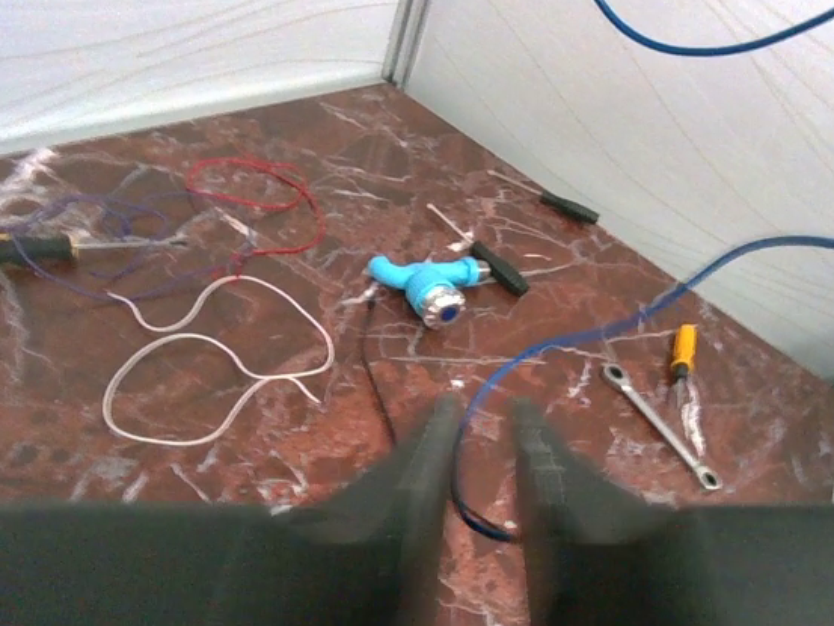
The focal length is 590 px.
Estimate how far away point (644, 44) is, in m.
0.665
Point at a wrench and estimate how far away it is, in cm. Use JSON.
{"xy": [614, 376], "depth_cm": 53.4}
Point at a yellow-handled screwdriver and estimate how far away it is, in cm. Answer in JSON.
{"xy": [685, 346], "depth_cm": 58.0}
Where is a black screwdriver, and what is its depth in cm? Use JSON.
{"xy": [578, 211], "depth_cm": 69.9}
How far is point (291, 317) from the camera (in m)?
0.450
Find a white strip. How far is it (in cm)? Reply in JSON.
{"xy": [142, 353], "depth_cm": 38.2}
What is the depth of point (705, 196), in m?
0.704
